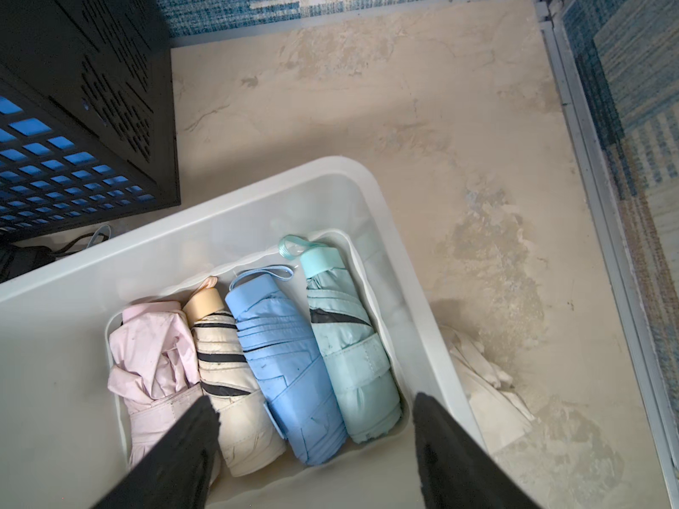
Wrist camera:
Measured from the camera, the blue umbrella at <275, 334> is 10 inches away.
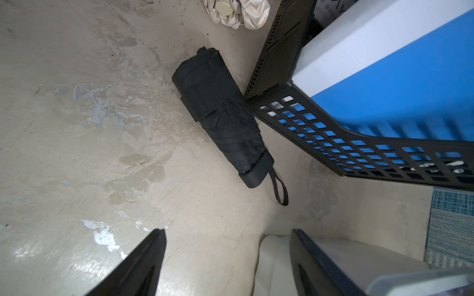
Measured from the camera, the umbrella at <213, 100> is 7 inches away.
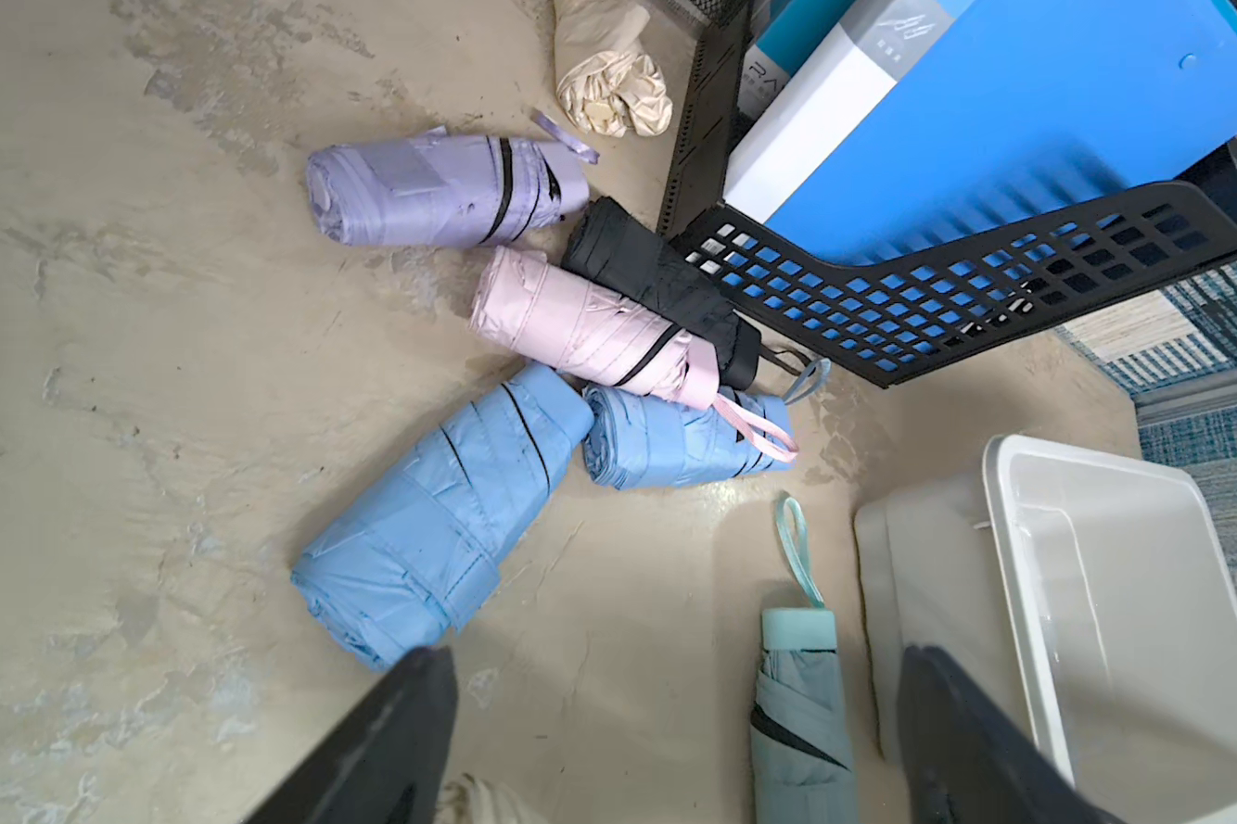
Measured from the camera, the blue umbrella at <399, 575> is 11 inches away.
